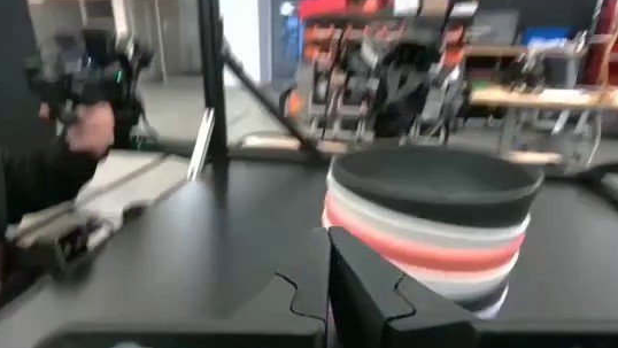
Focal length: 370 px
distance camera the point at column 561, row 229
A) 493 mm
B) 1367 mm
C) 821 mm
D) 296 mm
A
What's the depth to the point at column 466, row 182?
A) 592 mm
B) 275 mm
B
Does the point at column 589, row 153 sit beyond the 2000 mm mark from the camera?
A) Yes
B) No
A
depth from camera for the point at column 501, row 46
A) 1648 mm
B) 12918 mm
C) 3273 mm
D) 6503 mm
C
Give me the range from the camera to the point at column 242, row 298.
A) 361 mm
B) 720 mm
A
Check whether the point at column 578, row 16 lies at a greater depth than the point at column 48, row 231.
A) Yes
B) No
A
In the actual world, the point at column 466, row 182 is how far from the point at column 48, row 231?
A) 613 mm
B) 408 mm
B
